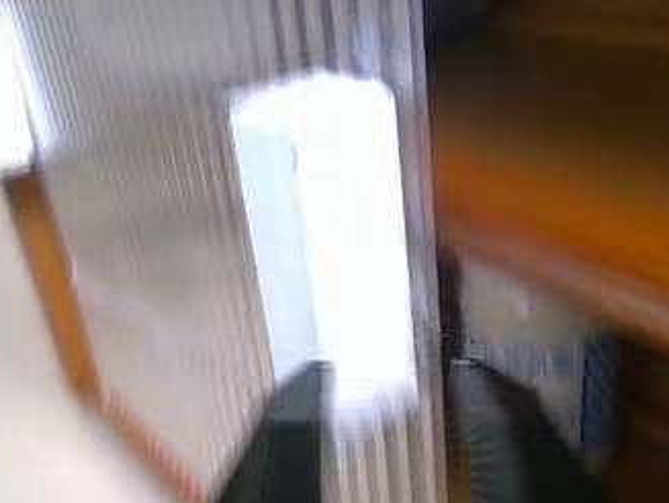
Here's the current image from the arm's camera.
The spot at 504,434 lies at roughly nine centimetres from the camera.
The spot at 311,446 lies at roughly nine centimetres from the camera.
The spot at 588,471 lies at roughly nine centimetres from the camera.
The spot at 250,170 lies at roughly sixteen centimetres from the camera.
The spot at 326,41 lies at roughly fifteen centimetres from the camera.
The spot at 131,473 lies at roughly thirty-five centimetres from the camera.
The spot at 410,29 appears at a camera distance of fourteen centimetres.
